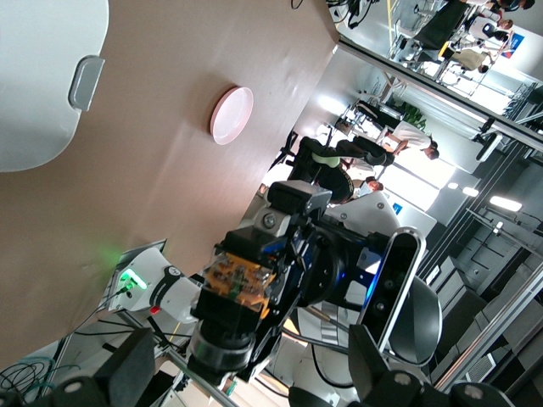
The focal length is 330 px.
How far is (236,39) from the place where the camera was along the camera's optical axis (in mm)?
792

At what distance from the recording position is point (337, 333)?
34.5 centimetres

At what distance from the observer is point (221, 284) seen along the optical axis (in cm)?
20.8

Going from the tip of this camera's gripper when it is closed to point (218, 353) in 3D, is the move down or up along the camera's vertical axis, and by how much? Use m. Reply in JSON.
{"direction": "down", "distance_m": 0.029}

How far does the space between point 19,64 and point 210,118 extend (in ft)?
1.972

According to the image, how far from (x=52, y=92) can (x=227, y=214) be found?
3.536 ft

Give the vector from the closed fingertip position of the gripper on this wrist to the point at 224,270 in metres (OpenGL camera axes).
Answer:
(-0.022, 0.022, -0.046)

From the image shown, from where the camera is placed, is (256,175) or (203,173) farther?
(256,175)

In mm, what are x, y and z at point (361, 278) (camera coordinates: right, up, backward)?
(86, -70, -322)

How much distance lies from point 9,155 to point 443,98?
1326mm

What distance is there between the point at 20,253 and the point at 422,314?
2.256 ft

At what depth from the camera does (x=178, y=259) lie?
122.9 centimetres

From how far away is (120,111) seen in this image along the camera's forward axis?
0.619 metres

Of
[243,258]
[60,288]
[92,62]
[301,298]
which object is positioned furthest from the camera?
[60,288]

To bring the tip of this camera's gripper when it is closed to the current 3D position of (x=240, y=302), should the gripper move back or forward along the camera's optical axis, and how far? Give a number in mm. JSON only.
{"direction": "forward", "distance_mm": 37}

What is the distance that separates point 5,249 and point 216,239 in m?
0.903

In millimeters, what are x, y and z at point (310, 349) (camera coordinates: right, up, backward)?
(79, -315, -724)

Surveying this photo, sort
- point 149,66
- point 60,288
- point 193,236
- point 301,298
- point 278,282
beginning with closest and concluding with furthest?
point 278,282 → point 301,298 → point 149,66 → point 60,288 → point 193,236

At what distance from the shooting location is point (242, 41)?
816 mm

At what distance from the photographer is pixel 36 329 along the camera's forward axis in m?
0.772

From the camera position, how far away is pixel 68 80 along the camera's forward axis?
13.74 inches

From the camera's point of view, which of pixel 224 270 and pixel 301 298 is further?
pixel 301 298

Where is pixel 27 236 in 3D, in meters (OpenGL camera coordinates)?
(-0.456, -0.055, -0.603)

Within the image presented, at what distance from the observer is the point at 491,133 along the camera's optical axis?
119.0 cm

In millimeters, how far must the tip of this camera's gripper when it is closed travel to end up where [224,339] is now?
50

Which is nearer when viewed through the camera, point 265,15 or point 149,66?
point 149,66

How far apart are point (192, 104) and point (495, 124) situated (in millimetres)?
1056
